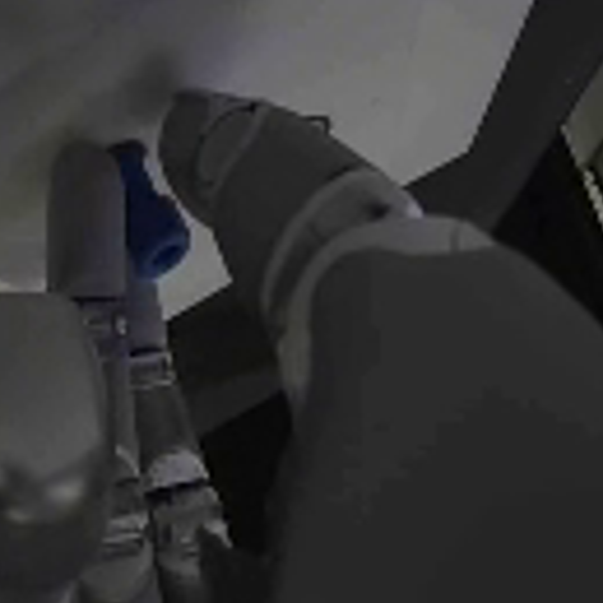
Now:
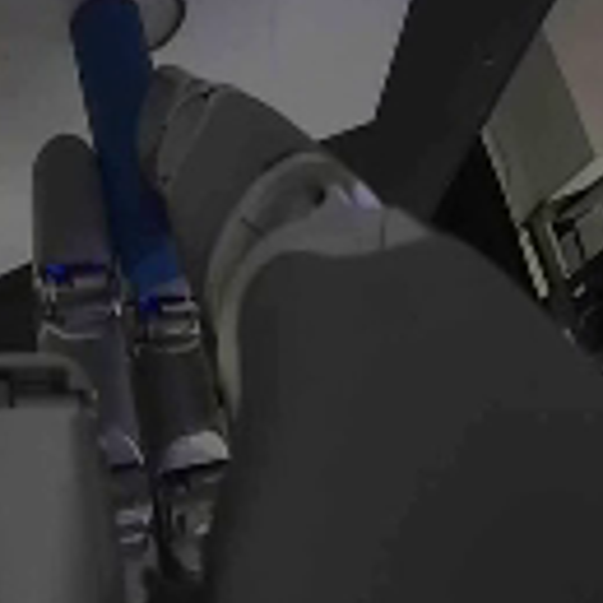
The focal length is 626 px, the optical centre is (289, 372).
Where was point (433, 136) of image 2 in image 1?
[516, 152]
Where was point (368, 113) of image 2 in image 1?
[462, 150]
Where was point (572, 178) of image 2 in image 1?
out of view
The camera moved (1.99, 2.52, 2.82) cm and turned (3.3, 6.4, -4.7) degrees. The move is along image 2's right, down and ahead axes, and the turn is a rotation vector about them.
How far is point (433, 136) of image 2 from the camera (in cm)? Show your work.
Same point in image 1: (516, 152)
Lens distortion: too large to triangulate
Depth: about 28.9 cm
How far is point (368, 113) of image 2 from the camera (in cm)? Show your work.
Same point in image 1: (462, 150)
Lens distortion: too large to triangulate
Depth: about 23.8 cm
